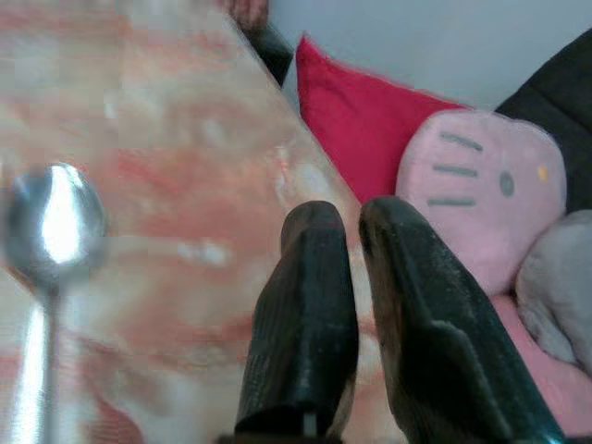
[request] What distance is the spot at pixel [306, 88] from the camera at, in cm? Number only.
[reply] 79
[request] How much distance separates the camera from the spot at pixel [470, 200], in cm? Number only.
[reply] 56
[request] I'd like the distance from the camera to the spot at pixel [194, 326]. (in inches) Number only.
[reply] 7
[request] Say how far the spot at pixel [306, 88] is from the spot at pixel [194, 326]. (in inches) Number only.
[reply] 27
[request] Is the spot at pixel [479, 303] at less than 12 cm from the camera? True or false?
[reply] True.
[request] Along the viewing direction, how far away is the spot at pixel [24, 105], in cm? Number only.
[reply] 24
